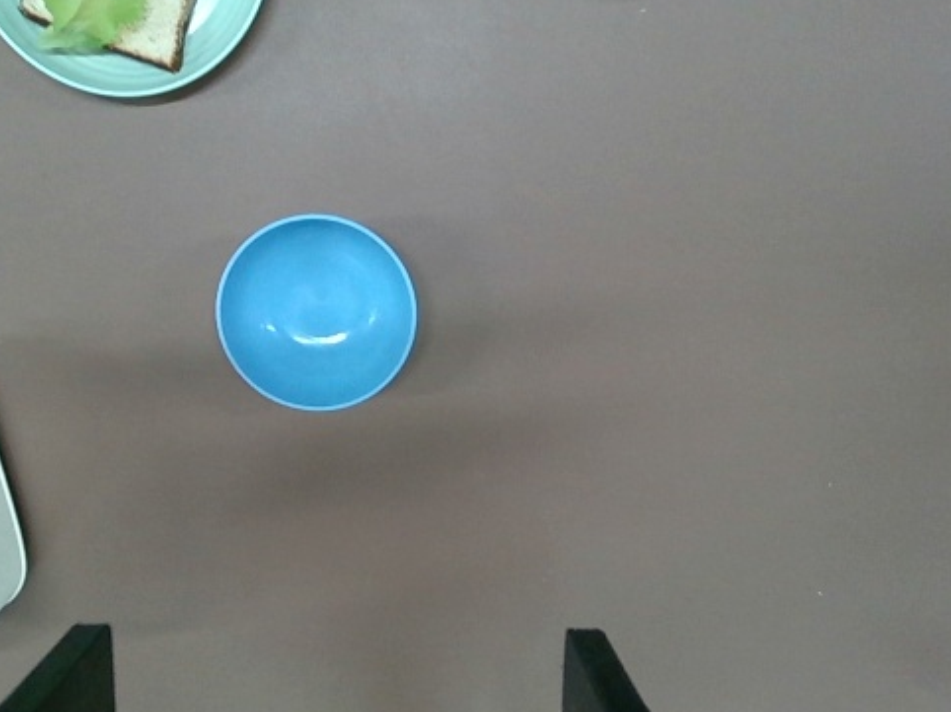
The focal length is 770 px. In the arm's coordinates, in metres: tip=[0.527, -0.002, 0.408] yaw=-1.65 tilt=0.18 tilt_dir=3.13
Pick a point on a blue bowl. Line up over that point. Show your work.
Blue bowl: pixel (316, 298)
Where the gripper would land: (368, 297)
Offset right in the picture ≈ -0.038 m
Offset up in the picture ≈ -0.002 m
Picture right, in the arm's axes = (cos(yaw), sin(yaw)) = (cos(-1.65), sin(-1.65)) = (-0.079, -0.997)
Picture up, in the arm's axes = (-sin(yaw), cos(yaw)) = (0.997, -0.079)
Move = offset right · picture right + offset up · picture up = -0.038 · (-0.079, -0.997) + (-0.002) · (0.997, -0.079) = (0.001, 0.038) m
Target = tip + move = (0.527, -0.002) + (0.001, 0.038) = (0.528, 0.036) m
Length of the move = √(0.001² + 0.038²) = 0.038 m
Lined up already (within 0.02 m)? 0.038 ≥ 0.02, so no
